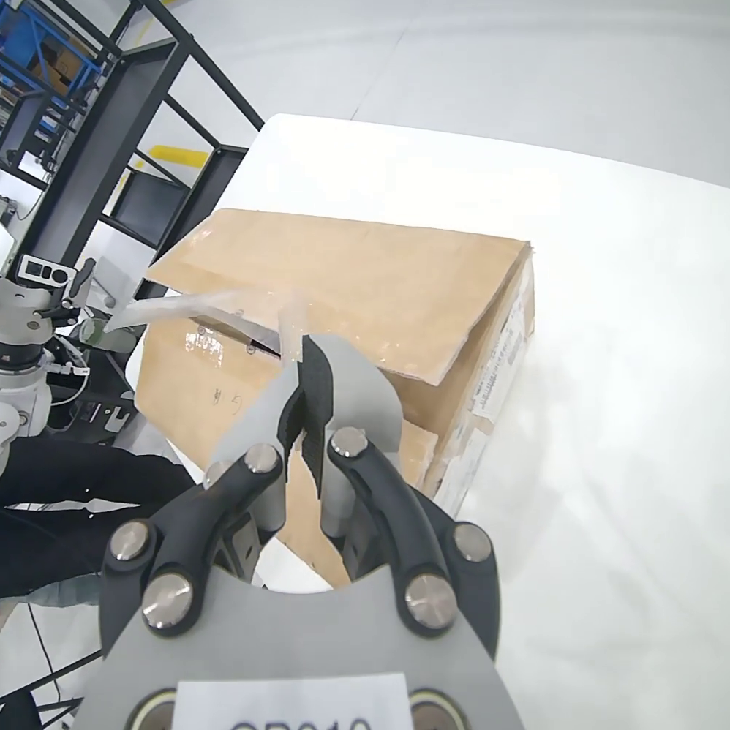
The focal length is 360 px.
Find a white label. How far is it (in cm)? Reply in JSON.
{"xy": [376, 701], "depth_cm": 4.5}
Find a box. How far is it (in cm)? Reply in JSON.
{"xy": [438, 307], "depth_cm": 20.5}
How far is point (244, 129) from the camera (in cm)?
164.7
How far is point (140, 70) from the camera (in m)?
0.76
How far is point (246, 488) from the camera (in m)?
0.08
